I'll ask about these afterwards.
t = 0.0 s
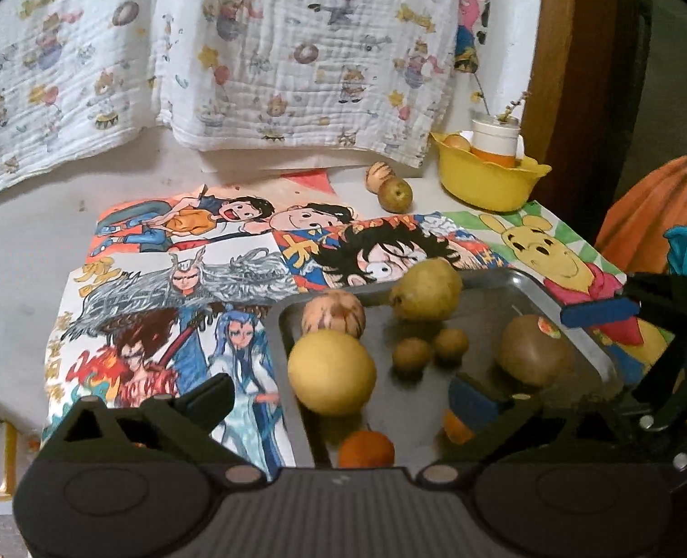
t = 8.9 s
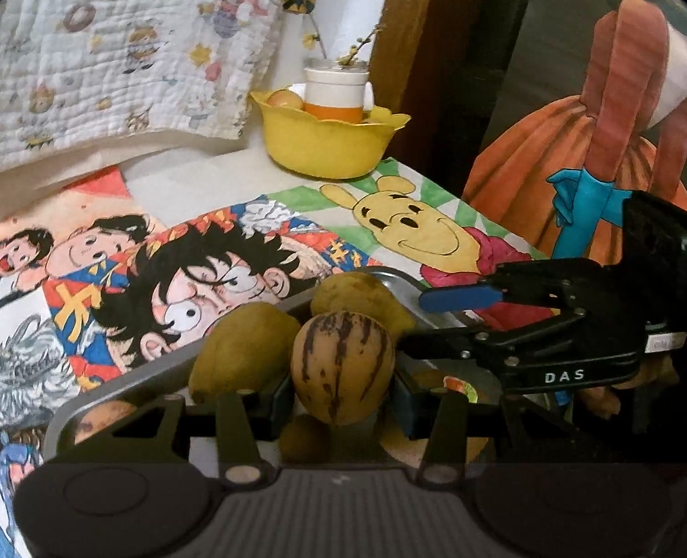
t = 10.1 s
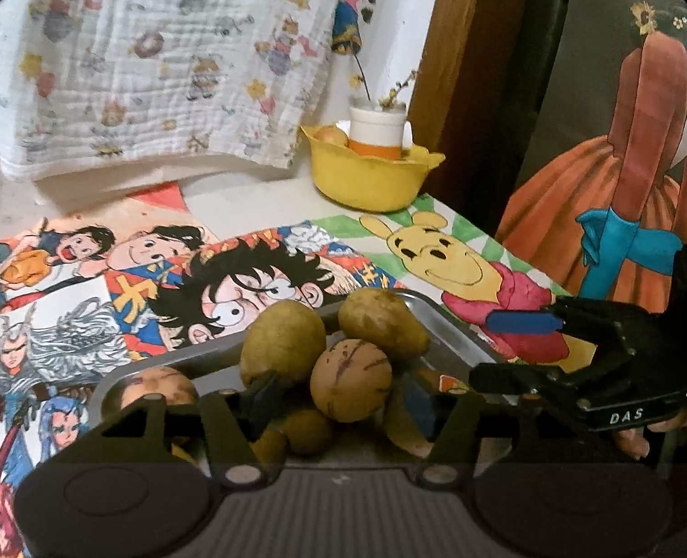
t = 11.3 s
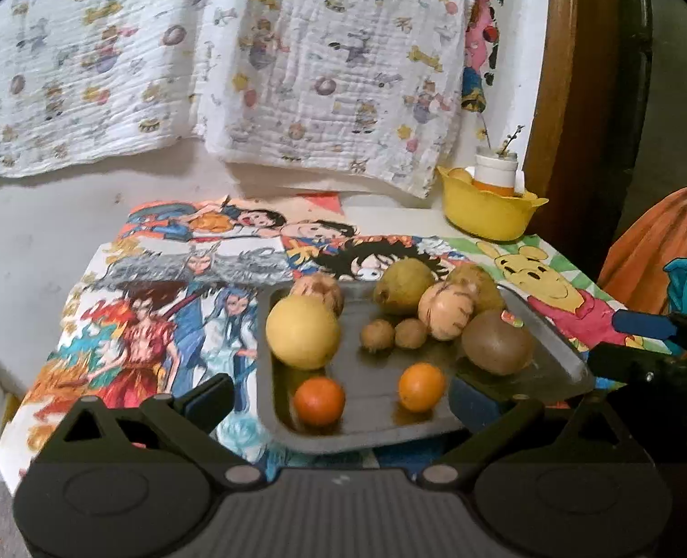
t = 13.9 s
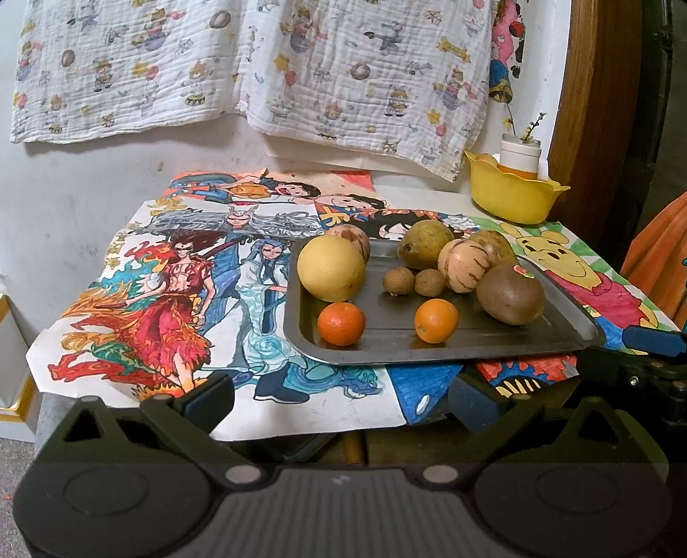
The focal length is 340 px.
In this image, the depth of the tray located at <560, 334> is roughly 282 mm.
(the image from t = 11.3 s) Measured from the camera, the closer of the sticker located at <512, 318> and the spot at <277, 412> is the spot at <277, 412>.
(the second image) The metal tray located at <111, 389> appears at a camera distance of 155 mm.
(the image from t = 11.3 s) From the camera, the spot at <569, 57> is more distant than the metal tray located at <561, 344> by 155 mm.
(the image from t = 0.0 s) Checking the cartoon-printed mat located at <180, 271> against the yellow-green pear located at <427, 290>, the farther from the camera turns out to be the cartoon-printed mat.
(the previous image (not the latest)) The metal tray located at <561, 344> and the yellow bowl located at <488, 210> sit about 299 mm from each other.
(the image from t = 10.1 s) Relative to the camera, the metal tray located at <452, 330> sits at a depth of 292 mm.
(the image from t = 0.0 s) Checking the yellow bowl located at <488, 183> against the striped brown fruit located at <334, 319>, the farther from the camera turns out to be the yellow bowl.
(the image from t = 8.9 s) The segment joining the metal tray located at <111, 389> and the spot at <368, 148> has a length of 379 mm.
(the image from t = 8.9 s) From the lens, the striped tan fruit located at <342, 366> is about 125 mm away.
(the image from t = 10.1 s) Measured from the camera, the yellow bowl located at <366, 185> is 449 mm away.
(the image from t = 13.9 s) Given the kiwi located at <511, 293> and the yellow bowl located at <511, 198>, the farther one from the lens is the yellow bowl.
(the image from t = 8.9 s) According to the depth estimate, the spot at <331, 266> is 305 mm from the camera.
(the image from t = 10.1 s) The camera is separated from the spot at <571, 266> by 605 mm.
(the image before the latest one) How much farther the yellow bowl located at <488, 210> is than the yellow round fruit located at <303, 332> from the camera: 294 mm.
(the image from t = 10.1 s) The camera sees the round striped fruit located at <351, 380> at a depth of 183 mm.
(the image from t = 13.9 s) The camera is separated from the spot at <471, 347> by 233 mm.
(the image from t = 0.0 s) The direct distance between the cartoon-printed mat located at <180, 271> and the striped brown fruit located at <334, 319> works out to 194 mm.
